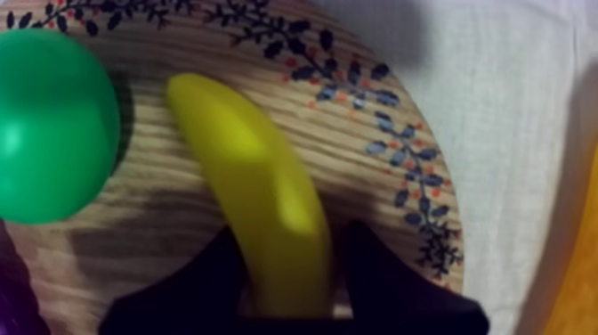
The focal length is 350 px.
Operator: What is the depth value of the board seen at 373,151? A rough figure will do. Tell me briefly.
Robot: Roughly 5 inches from the viewpoint.
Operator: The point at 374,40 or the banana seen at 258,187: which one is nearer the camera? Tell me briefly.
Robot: The banana seen at 258,187, I think.
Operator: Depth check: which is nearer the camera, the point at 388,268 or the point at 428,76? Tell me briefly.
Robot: The point at 388,268 is in front.
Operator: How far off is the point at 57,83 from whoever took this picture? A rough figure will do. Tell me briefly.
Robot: 3 inches, roughly.
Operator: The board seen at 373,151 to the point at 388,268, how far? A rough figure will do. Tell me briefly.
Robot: Approximately 2 inches.
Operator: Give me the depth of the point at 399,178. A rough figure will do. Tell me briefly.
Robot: Close to 5 inches.
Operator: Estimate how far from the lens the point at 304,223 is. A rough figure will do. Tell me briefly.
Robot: Somewhere near 4 inches.
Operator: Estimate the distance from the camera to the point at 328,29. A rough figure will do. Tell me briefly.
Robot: That's 4 inches.
